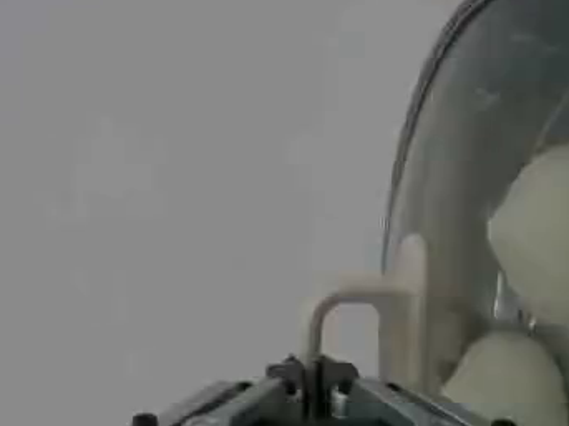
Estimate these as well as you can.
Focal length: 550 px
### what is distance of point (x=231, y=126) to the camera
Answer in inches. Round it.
20 inches

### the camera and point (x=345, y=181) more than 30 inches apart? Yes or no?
no

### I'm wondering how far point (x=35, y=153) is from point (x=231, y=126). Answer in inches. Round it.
7 inches

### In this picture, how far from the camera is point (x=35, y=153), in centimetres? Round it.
50 centimetres

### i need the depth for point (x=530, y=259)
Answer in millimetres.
219 millimetres

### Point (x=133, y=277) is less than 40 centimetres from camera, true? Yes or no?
no

